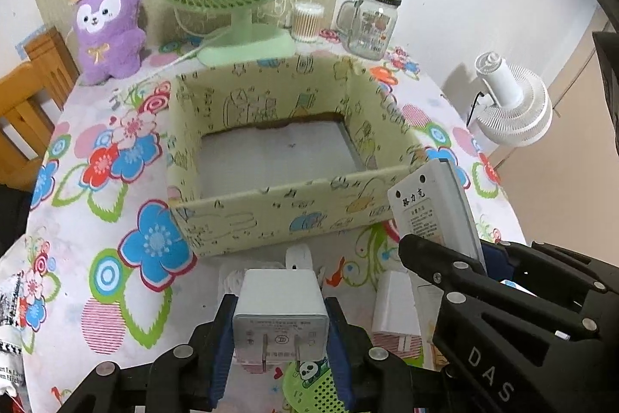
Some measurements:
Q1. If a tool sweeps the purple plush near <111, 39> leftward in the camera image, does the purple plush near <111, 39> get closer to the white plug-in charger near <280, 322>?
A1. No.

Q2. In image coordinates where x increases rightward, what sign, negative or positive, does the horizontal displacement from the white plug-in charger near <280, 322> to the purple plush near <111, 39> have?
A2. Negative.

